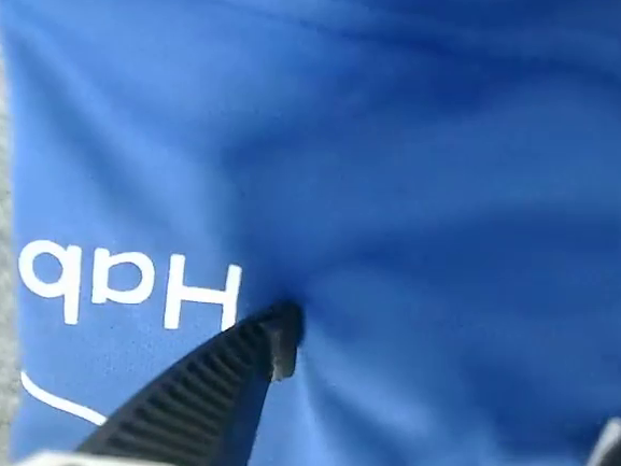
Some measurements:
Tell me how far into the scene the spot at [172, 399] sits, measured from the camera. Use mm.
Answer:
93 mm
How far is the spot at [224, 387] from where the picture was taken? Use mm.
Answer:
98 mm
Work out how far the spot at [104, 432] is from the camera's viewpoint. Use mm.
Answer:
84 mm
What's the distance from my viewpoint to the spot at [172, 451]? Use mm.
Answer:
83 mm
How far does the spot at [138, 439] lie from the point of view of this shot? Use mm.
Answer:
83 mm
